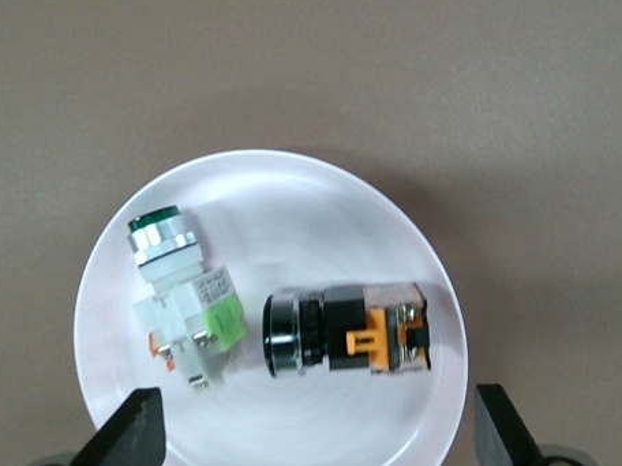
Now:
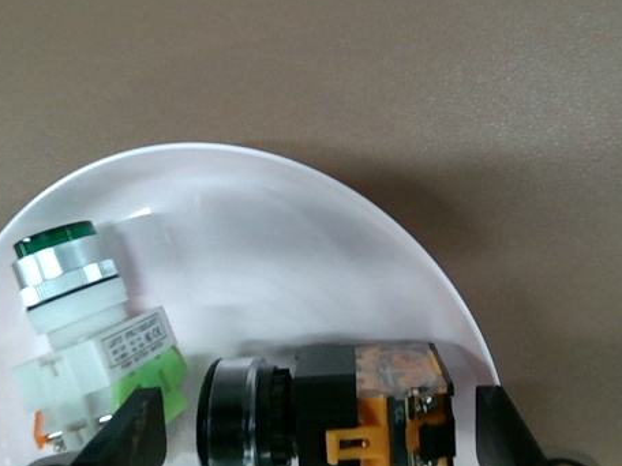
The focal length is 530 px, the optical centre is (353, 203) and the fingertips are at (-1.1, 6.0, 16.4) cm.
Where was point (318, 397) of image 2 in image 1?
[340, 312]
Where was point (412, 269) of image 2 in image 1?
[402, 235]
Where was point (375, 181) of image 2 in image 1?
[376, 175]
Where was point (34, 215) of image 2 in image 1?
[139, 203]
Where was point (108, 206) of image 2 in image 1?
[186, 195]
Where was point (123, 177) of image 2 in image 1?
[197, 175]
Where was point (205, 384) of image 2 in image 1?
[265, 309]
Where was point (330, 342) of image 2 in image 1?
[345, 285]
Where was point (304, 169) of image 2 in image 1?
[326, 166]
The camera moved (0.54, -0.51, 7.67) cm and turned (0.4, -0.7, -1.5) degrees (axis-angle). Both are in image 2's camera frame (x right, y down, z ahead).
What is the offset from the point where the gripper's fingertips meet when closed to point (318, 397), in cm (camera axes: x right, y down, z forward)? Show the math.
Same point in image 1: (340, 312)
Lens distortion: small
With the camera's turn undone = (340, 312) rotated by (-0.4, 0.7, 1.5) degrees = (344, 316)
Parallax in y = 316 - 397 = -81 px
Pixels from centre = 316 - 203 = 113 px
Depth = (focal length * move down - pixels from centre * move ahead) / parallax = (530 * (-0.51) - 113 * 7.67) / (-81) = (-270.3 - 866.71) / (-81) = -1137.01 / (-81) = 14.0 cm
Right of the camera = (x - centre x) * depth / focal length = (318 - 353) * 14.0 / 530 = -0.9 cm
Down from the camera = (y - centre y) * depth / focal length = (397 - 203) * 14.0 / 530 = 5.1 cm
From the fingertips = (right, down, depth) - fingertips = (-0.9, 5.1, 14.0) - (-1.1, 6.0, 16.4) = (0.2, -0.9, -2.4) cm
Between the fingers? maybe
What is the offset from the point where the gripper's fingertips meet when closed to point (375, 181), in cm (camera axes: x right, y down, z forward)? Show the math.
Same point in image 1: (376, 175)
Lens distortion: small
With the camera's turn undone = (376, 175) rotated by (-0.4, 0.7, 1.5) degrees = (383, 179)
Parallax in x = 383 - 375 = 8 px, too small to triangulate
Depth ~ 16.9 cm
Right of the camera = (x - centre x) * depth / focal length = (375 - 353) * 16.9 / 530 = 0.7 cm
Down from the camera = (y - centre y) * depth / focal length = (181 - 203) * 16.9 / 530 = -0.7 cm
From the fingertips = (right, down, depth) - fingertips = (0.7, -0.7, 16.9) - (-1.1, 6.0, 16.4) = (1.8, -6.7, 0.5) cm
Between the fingers? no
